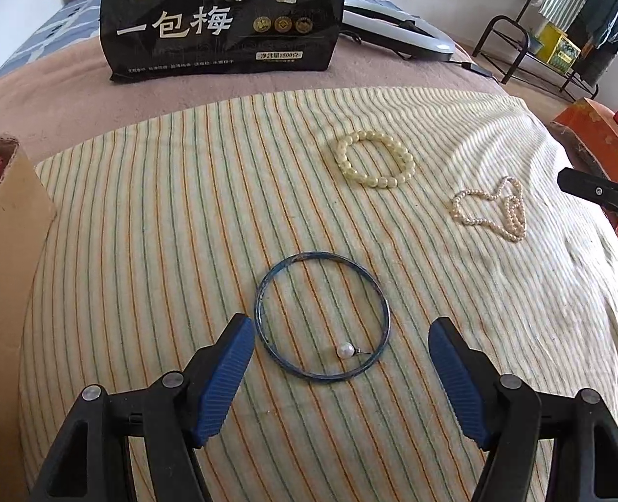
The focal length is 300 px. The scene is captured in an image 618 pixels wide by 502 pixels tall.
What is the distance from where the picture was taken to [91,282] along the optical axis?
13.5 cm

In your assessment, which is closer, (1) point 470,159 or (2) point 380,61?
(1) point 470,159

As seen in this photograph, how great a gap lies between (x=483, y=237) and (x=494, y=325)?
67 millimetres

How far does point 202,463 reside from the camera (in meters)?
0.11

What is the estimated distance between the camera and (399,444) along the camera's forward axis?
0.12 meters

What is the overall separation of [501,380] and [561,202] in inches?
12.45

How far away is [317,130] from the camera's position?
0.22 meters

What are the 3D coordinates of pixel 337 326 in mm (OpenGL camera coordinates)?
(14, -38, -151)

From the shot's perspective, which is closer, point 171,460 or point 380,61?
point 171,460

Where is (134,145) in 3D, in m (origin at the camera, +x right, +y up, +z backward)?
(-0.130, 0.075, -0.186)

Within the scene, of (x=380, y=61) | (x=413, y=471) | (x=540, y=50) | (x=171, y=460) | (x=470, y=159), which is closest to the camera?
(x=171, y=460)

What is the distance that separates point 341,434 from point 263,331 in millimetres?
63

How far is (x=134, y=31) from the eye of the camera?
0.612ft

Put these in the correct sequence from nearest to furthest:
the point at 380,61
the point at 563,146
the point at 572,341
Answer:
the point at 572,341
the point at 380,61
the point at 563,146

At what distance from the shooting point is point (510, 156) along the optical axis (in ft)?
0.87

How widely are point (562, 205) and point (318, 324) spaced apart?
1.013ft

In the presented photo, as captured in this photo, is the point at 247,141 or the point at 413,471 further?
the point at 247,141

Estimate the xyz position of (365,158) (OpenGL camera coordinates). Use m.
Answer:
(0.041, 0.069, -0.214)

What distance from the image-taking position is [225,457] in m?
0.11

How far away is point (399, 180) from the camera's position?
20.5 cm

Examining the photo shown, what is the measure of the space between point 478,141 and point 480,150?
17 millimetres

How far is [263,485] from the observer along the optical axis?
10.6 cm

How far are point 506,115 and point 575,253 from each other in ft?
0.68
